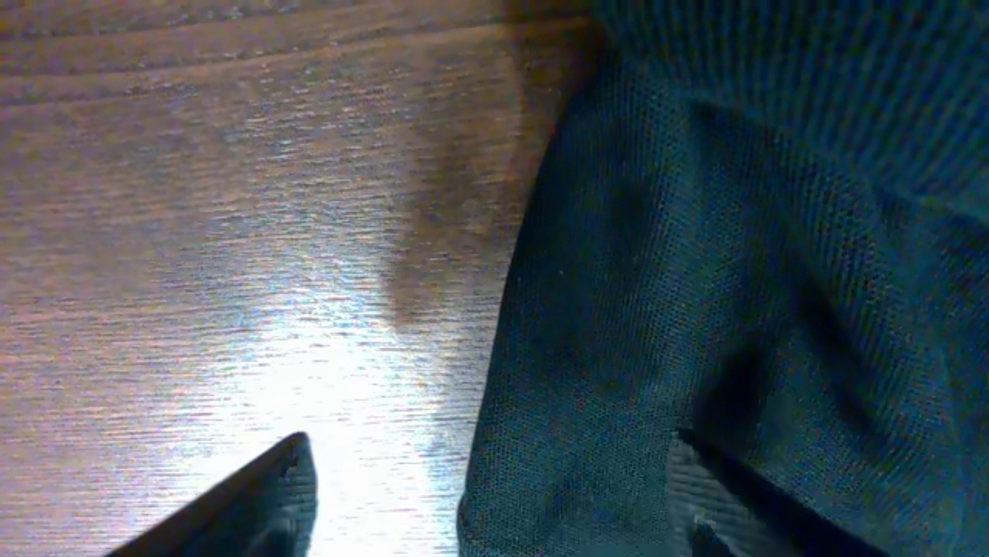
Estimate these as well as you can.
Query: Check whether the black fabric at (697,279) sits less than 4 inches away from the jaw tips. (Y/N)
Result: Y
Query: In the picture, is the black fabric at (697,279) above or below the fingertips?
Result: above
